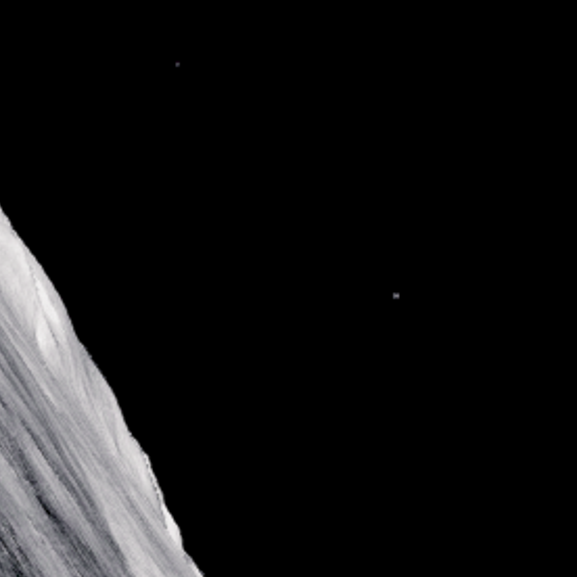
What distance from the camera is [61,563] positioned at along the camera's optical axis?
41.2 meters

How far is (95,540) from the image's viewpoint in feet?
228

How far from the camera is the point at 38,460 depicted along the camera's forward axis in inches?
2535

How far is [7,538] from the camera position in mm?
31694

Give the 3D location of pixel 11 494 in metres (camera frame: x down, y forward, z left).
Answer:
(13.74, 40.54, 18.51)

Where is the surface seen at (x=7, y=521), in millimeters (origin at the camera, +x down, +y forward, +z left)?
(13197, 34173, 15933)

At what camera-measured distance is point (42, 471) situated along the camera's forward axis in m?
62.6

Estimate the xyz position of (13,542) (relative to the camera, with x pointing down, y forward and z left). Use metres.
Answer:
(13.68, 32.43, 14.81)

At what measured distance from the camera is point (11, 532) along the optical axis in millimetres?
33519

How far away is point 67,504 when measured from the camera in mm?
65555

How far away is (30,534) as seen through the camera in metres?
38.0

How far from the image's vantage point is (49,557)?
3874cm
